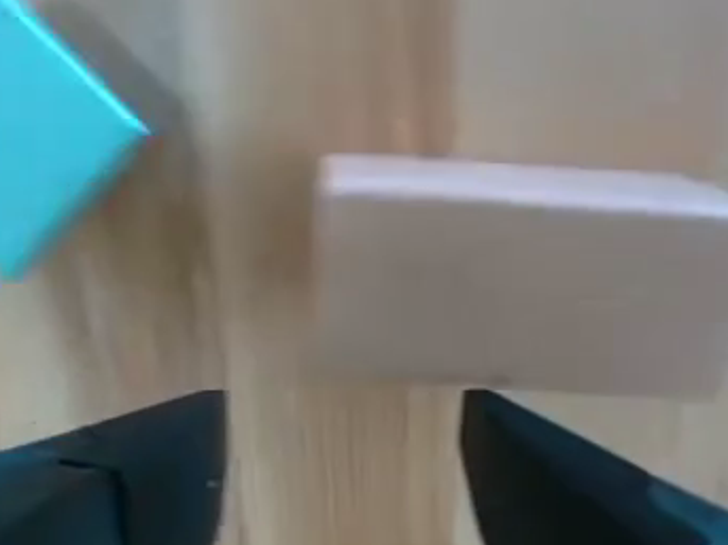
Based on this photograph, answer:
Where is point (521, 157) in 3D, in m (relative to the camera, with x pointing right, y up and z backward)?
(0.026, 0.020, -0.124)

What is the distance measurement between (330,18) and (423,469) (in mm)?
88

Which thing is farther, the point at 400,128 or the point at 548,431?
the point at 400,128

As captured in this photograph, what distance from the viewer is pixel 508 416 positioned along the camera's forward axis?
3.74 inches

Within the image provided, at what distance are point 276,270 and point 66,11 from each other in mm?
56

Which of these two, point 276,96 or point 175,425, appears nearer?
point 175,425

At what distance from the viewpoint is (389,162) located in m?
0.114

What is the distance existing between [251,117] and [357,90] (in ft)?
0.061

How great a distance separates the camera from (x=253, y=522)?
0.466ft

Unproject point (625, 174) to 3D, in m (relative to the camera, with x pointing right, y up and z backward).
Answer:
(0.043, 0.016, -0.121)

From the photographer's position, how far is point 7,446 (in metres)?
0.132

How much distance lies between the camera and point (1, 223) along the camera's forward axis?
0.102 m

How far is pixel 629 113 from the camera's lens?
0.123m

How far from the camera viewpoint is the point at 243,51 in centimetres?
11.5

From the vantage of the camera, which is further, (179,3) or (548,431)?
(179,3)

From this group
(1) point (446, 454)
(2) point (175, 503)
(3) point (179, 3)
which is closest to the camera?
(2) point (175, 503)

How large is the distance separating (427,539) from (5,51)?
0.398ft

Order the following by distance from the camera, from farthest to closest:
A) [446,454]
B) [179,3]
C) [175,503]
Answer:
1. [446,454]
2. [179,3]
3. [175,503]

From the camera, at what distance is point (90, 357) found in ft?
0.421

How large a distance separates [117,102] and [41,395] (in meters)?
0.065

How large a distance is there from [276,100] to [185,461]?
65 mm

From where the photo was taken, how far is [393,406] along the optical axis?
13.6 cm

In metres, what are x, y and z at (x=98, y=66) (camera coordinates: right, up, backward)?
(-0.045, 0.035, -0.113)
